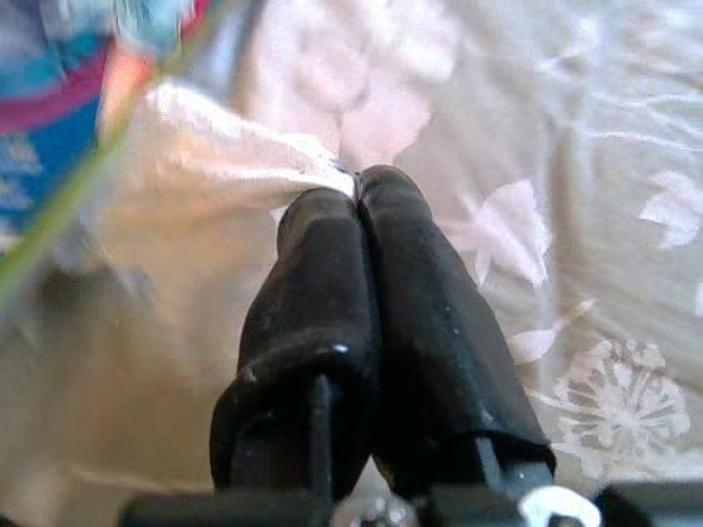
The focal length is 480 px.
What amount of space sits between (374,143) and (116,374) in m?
0.108

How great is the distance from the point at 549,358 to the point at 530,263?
36 millimetres

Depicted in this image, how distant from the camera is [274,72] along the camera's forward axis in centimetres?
15.2

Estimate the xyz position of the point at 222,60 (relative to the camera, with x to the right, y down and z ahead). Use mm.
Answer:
(-40, -63, 145)

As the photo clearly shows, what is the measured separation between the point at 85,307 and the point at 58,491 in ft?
0.210

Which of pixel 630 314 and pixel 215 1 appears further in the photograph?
pixel 630 314

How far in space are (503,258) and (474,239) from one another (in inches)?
0.53

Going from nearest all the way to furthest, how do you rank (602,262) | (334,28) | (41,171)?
(41,171) → (334,28) → (602,262)

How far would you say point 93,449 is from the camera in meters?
0.140

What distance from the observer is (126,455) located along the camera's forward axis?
0.462 ft

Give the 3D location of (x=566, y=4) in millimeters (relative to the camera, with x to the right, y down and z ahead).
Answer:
(90, -109, 197)

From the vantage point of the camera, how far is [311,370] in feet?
0.235

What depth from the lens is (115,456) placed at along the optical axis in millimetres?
141

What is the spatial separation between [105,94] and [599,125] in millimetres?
183

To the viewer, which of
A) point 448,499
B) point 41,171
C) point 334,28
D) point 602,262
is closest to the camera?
point 448,499

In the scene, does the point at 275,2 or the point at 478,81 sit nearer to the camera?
the point at 275,2

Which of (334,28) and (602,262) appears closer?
(334,28)

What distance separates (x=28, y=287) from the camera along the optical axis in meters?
0.122

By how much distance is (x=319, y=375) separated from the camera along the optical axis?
0.236ft

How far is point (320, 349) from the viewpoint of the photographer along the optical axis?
71 mm

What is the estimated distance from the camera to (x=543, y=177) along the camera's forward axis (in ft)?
0.602

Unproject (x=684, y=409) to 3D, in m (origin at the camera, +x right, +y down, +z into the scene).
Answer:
(0.131, 0.058, 0.188)

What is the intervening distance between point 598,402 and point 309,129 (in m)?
0.146
